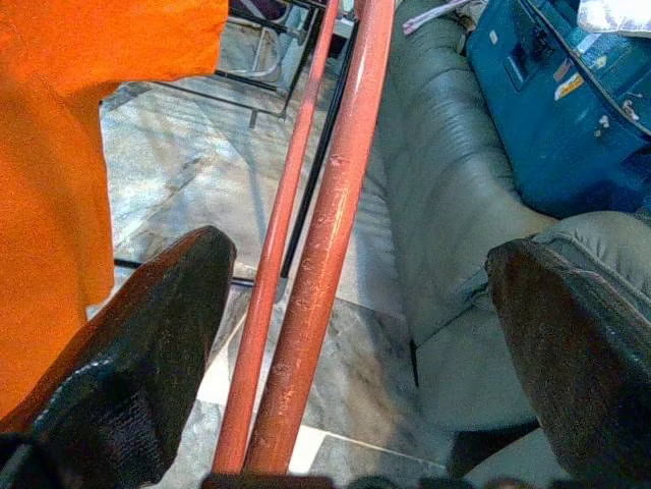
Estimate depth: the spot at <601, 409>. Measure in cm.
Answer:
6.3 cm.
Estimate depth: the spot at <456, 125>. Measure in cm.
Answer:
82.6 cm.
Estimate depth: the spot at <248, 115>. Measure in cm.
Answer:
123.0 cm.
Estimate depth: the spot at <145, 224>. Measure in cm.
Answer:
89.7 cm.
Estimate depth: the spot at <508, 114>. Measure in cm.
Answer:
73.9 cm.
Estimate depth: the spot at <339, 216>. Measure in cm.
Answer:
8.8 cm.
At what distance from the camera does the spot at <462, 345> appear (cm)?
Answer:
72.3 cm.
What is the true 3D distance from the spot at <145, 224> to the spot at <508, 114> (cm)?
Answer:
77.0 cm.
